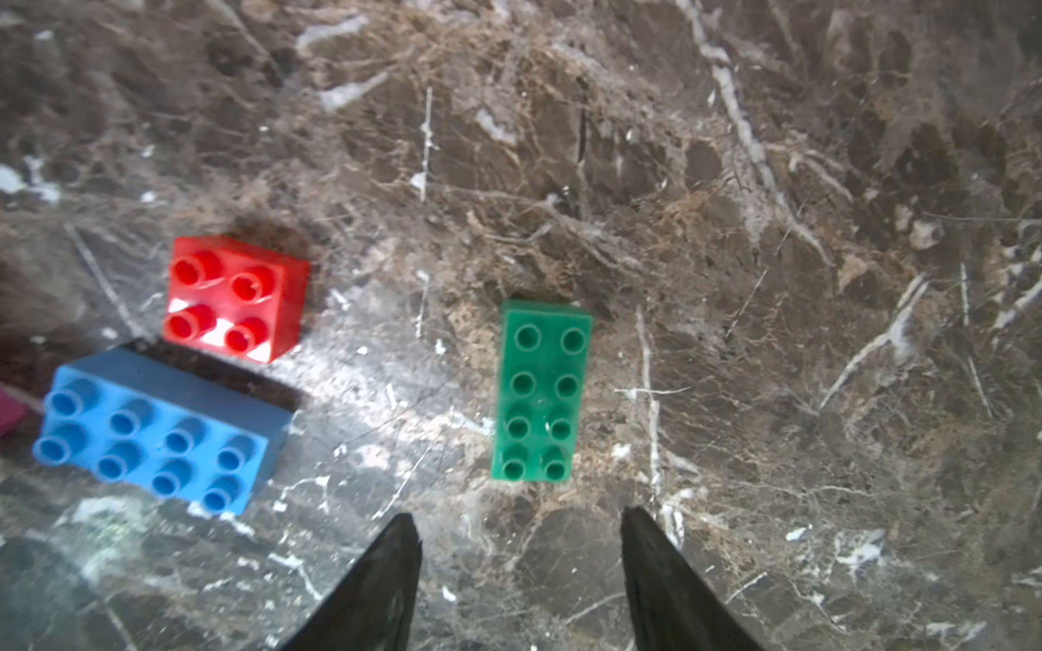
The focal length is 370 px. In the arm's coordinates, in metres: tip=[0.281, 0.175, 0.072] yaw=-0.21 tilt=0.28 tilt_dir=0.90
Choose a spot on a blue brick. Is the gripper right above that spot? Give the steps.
Blue brick: at (143, 423)
Spot straight below the gripper: (507, 441)
Error right in the picture: about -0.119 m
Error up in the picture: about 0.013 m
Picture right, in the arm's axes = (cos(yaw), sin(yaw)) = (cos(-0.21), sin(-0.21)) = (0.978, -0.208)
Picture up, in the arm's axes = (-sin(yaw), cos(yaw)) = (0.208, 0.978)
Move = error right * picture right + error up * picture up = -0.119 * (0.978, -0.208) + 0.013 * (0.208, 0.978) = (-0.114, 0.037) m
Goal = tip + move = (0.281, 0.175) + (-0.114, 0.037) = (0.167, 0.212) m
Length of the move = sqrt((-0.114)^2 + 0.037^2) = 0.120 m
Lined up (within 0.02 m)? 0.120 >= 0.02, so no
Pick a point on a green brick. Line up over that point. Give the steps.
Green brick: at (544, 331)
Spot straight below the gripper: (507, 441)
Error right in the picture: about 0.013 m
Error up in the picture: about 0.040 m
Picture right, in the arm's axes = (cos(yaw), sin(yaw)) = (cos(-0.21), sin(-0.21)) = (0.978, -0.208)
Picture up, in the arm's axes = (-sin(yaw), cos(yaw)) = (0.208, 0.978)
Move = error right * picture right + error up * picture up = 0.013 * (0.978, -0.208) + 0.040 * (0.208, 0.978) = (0.021, 0.036) m
Goal = tip + move = (0.281, 0.175) + (0.021, 0.036) = (0.302, 0.211) m
Length of the move = sqrt(0.021^2 + 0.036^2) = 0.042 m
Lined up before moving (within 0.02 m)? 0.042 >= 0.02, so no
